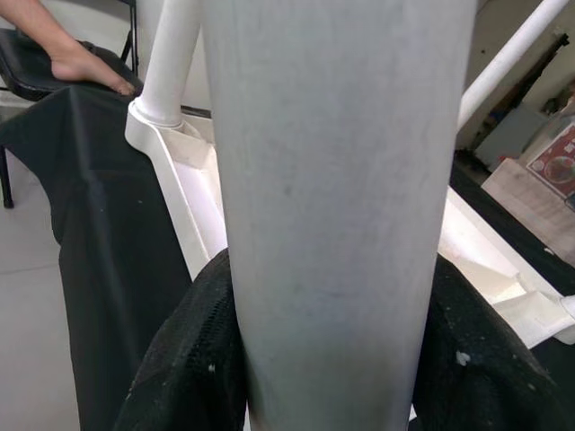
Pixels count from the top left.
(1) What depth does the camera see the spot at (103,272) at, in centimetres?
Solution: About 25.5 centimeters
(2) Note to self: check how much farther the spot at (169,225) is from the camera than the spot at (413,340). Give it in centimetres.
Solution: About 24.9 centimeters
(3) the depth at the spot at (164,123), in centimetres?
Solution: About 36.1 centimeters
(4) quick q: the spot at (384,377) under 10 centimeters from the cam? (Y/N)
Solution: Y
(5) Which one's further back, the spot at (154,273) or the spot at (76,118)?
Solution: The spot at (76,118)
